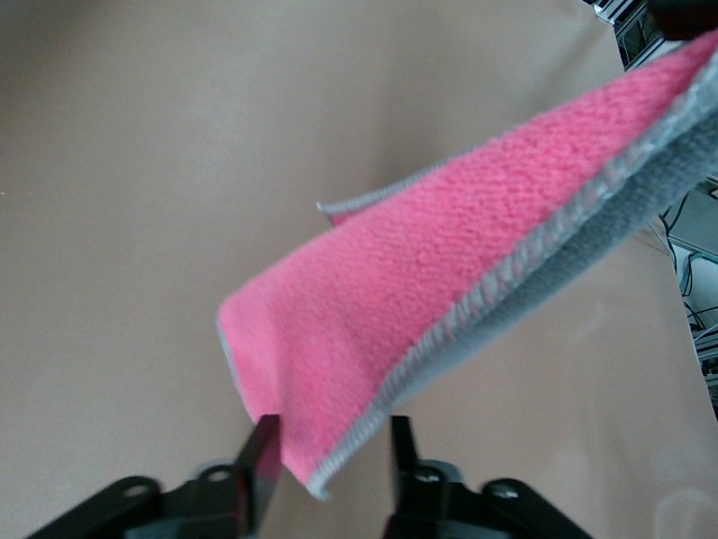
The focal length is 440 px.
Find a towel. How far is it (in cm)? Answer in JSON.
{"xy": [432, 263], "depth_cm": 12.9}
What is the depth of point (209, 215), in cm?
54.2
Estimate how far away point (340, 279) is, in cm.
15.4
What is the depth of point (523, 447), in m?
0.560
